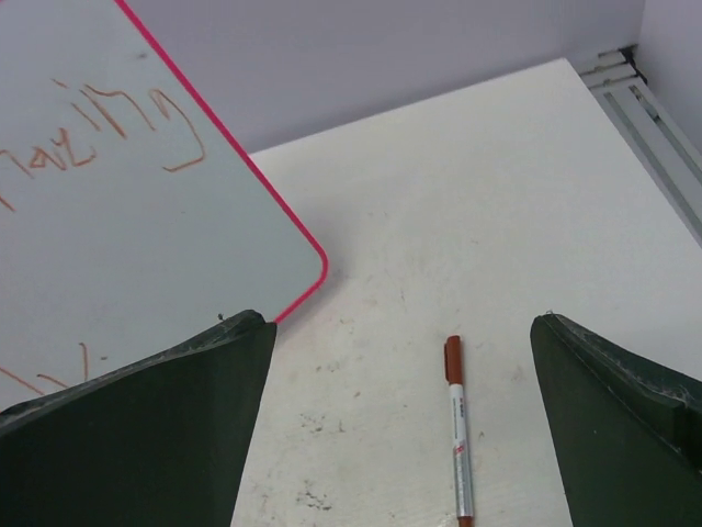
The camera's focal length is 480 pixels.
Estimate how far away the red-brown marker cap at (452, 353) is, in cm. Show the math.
Actual size ≈ 3.8 cm
Edges: (452, 336), (454, 383)
Size in pixels = √((454 - 452)² + (383 - 336)²) = 47 px
Depth = focal length · actual size / size in pixels = 480 · 3.8 / 47 = 38.8 cm
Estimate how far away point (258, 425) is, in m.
0.40
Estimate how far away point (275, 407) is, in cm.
40.3
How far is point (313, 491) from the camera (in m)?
0.36
